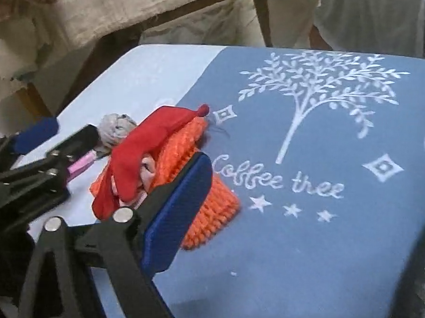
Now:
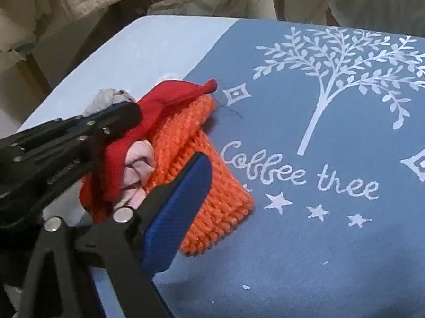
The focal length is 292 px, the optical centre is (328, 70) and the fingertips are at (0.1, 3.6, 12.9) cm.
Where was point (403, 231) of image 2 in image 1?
[365, 224]
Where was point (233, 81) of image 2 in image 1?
[221, 104]
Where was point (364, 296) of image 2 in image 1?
[331, 279]
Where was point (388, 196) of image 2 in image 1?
[352, 195]
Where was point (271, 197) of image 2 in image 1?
[254, 199]
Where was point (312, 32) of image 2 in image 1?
[289, 56]
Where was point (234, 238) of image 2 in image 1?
[224, 234]
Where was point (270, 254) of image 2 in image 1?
[254, 246]
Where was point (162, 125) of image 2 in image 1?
[163, 144]
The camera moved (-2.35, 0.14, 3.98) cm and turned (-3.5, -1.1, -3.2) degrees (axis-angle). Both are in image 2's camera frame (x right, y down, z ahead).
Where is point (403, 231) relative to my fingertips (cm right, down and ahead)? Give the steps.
Match in image 1: (365, 224)
Lens distortion: too large to triangulate
Estimated depth ≈ 16.5 cm
Right of the camera ≈ 4.9 cm
Down from the camera ≈ 10.5 cm
Offset = (right, down, depth) - fingertips = (4.9, 10.5, 16.5) - (0.1, 3.6, 12.9) = (4.8, 6.9, 3.6) cm
If I closed now, would that point be between the fingertips? no
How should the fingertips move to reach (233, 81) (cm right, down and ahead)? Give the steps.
Match in image 1: (221, 104)
Lens distortion: small
Corrected for the turn = (221, 104) rotated by (3.5, 1.1, 3.2) degrees = (227, 80)
Parallax in x = 227 - 233 = -6 px, too small to triangulate
Estimated depth ≈ 30.1 cm
Right of the camera ≈ -10.2 cm
Down from the camera ≈ 1.3 cm
Offset = (right, down, depth) - fingertips = (-10.2, 1.3, 30.1) - (0.1, 3.6, 12.9) = (-10.3, -2.3, 17.2) cm
If I closed now, would that point be between the fingertips? no
